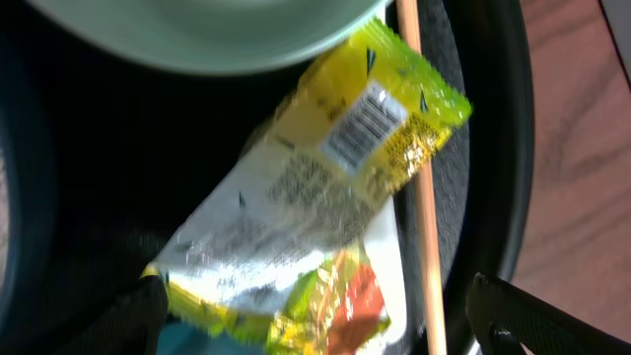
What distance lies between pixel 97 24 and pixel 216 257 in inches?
3.03

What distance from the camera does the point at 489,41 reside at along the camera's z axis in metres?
0.124

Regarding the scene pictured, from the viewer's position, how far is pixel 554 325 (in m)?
0.063

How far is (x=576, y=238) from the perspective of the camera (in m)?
0.160

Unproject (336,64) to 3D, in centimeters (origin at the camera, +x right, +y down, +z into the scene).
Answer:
(0.6, -3.8, 10.7)

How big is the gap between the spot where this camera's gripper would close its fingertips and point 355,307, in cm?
4.2

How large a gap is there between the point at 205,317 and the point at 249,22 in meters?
0.111

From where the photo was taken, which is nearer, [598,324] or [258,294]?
[258,294]

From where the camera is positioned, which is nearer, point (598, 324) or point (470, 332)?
point (470, 332)

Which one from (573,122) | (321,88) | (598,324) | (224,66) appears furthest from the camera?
(598,324)

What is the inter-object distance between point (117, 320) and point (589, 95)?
201mm

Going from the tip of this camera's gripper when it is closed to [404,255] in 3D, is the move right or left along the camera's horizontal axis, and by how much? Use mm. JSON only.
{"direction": "right", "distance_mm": 40}

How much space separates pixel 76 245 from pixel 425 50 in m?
0.161

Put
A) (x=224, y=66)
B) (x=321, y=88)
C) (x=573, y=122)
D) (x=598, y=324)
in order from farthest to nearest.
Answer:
(x=598, y=324) > (x=573, y=122) > (x=321, y=88) > (x=224, y=66)

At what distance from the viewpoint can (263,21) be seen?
0.121 m

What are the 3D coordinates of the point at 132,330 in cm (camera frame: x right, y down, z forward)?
(-4.6, 3.8, 7.9)

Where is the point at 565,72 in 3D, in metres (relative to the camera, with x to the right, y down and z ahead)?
(0.112, -0.048, 0.144)

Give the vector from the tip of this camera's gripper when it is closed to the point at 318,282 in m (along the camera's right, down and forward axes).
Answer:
(0.001, 0.007, 0.029)

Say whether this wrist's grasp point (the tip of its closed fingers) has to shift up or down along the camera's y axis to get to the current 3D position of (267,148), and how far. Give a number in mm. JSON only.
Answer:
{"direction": "up", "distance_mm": 44}

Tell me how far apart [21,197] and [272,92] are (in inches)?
3.29

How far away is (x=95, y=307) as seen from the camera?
2.79 inches

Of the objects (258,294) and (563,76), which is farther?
(563,76)

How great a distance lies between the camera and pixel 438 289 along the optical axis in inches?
5.18

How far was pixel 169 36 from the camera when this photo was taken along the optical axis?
114 mm

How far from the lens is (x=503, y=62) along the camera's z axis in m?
0.124

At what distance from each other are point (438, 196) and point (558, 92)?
0.074 metres

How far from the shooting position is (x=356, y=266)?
0.419 feet
